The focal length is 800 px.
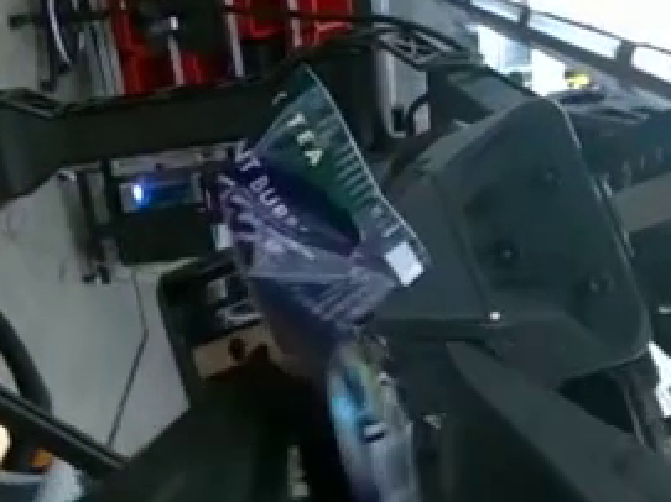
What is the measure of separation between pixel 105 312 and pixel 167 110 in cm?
396.0

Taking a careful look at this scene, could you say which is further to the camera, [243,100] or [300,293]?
[243,100]

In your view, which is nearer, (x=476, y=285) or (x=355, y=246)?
(x=355, y=246)

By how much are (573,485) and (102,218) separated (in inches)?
168.04

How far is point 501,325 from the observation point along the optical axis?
16.4 centimetres

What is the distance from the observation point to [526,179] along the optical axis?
0.573 feet

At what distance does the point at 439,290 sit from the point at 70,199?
13.354 ft

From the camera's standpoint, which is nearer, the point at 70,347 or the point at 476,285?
the point at 476,285

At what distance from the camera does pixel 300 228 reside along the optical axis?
0.101 m

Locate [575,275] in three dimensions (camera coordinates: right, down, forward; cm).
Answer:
(5.0, 0.5, 17.2)

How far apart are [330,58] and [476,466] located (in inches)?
17.56

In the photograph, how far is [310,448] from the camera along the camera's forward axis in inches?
3.67

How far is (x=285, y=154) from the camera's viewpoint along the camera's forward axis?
0.107 meters

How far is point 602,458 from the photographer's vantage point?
0.241ft

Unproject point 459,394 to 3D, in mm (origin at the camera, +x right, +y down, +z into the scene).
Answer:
(14, 17, 96)

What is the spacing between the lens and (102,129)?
551mm

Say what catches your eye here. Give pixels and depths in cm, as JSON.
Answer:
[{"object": "blue tea packet", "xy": [303, 201], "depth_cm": 10.3}]

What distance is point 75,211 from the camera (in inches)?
159.36
